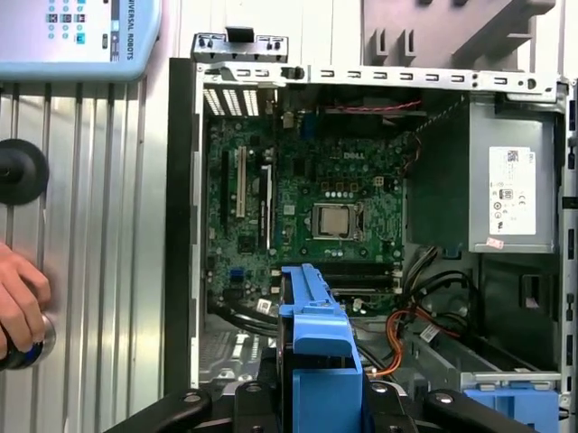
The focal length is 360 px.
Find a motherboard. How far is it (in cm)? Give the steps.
Pixel: (295, 198)
Edges: (209, 211), (402, 217)
Span in pixels = √((402 − 209)² + (217 − 211)²) = 193 px
Actual span ≈ 24.2 cm
Depth = focal length × actual span / span in pixels = 360 × 24.2 / 193 = 45.1 cm
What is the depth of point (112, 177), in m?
0.454
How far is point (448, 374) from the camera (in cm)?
32.8
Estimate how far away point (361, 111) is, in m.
0.305
